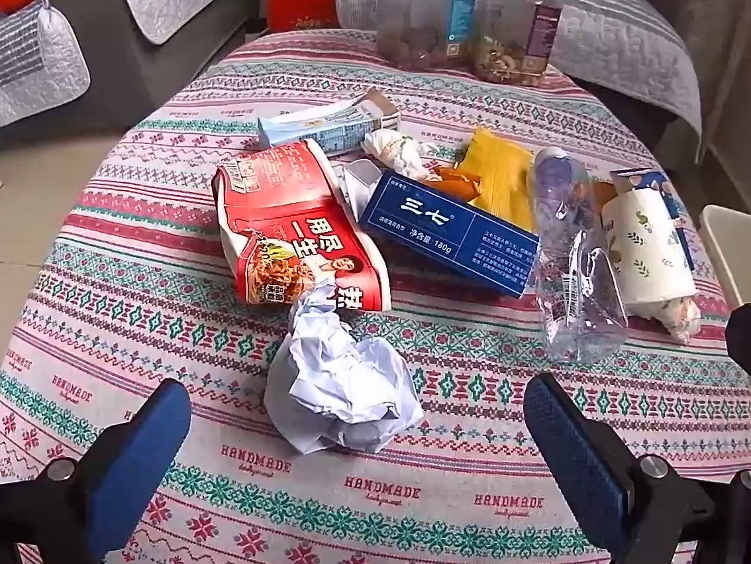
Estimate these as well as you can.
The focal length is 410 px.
Is the width of the dark blue box seen at (484, 247) above 2 cm? Return a boolean.

True

What's the spatial distance between the dark blue box seen at (484, 247) and the paper cup seen at (642, 241)?

12.0 cm

I'd like the real length of the dark blue box seen at (484, 247), please.

10.8 cm

